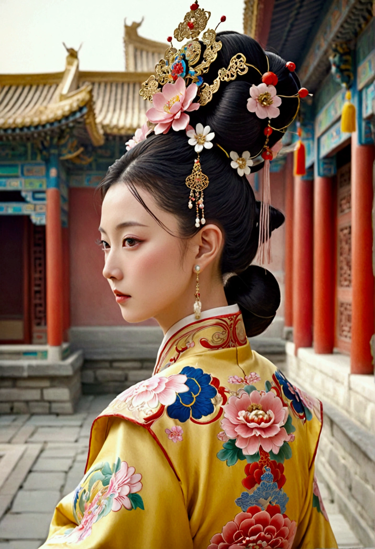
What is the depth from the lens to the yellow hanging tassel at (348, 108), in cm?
388.5
